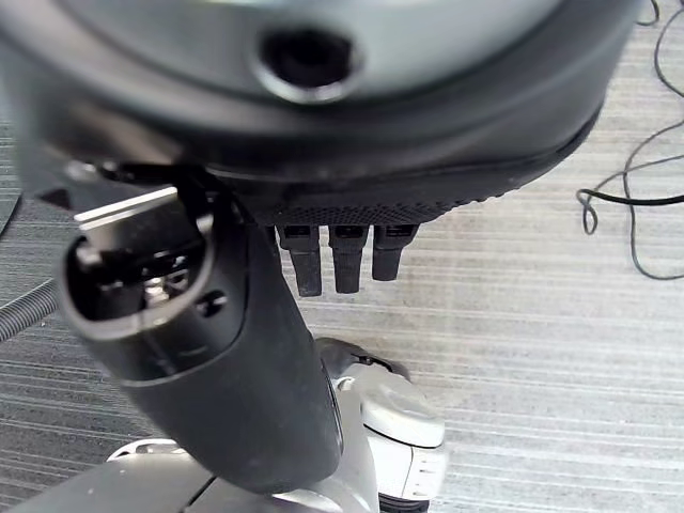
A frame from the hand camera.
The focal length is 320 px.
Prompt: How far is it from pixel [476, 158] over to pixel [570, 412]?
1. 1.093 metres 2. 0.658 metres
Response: 2

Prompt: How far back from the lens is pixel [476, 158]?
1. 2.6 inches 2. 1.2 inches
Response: 1

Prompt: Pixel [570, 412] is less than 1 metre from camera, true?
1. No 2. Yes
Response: 2

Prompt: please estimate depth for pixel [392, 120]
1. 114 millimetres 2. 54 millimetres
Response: 2

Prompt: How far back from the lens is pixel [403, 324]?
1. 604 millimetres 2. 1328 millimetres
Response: 1

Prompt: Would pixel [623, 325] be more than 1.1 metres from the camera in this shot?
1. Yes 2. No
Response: 2

